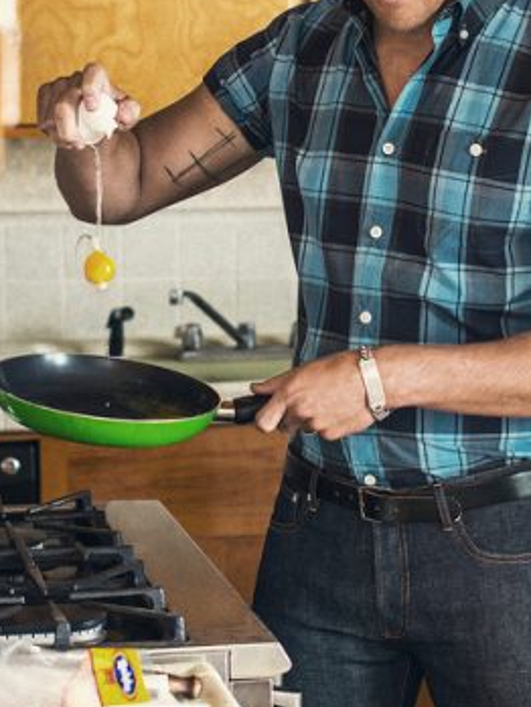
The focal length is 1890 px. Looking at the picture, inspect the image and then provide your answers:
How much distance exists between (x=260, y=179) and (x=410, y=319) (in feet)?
5.56

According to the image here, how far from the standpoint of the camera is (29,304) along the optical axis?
12.6 feet

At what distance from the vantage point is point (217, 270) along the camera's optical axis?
12.8 feet

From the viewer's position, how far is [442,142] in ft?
7.31

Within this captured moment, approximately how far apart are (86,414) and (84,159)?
0.49 meters

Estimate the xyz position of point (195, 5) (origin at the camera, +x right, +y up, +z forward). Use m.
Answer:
(-0.13, 0.64, 3.46)

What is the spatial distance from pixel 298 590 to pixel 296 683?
0.11 meters

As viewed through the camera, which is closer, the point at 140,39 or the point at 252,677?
the point at 252,677

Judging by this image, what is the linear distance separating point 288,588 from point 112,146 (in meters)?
0.61

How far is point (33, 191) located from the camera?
382cm

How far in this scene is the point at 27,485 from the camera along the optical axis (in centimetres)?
330

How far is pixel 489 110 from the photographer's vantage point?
86.7 inches

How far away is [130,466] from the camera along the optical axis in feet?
10.9

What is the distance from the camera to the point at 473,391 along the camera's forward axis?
2.10 meters

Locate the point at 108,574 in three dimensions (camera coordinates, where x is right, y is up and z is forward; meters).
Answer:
(-0.15, -0.22, 1.88)

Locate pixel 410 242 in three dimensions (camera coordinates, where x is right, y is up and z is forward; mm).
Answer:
(171, 132, 2228)

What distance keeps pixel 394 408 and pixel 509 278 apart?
0.23 metres

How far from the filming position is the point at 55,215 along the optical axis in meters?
3.83

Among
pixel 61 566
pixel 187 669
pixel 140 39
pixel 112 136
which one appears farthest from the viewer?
pixel 140 39

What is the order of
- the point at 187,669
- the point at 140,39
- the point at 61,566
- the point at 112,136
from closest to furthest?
the point at 187,669 < the point at 61,566 < the point at 112,136 < the point at 140,39

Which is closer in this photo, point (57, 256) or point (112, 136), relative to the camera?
point (112, 136)

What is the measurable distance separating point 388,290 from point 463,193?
15 cm
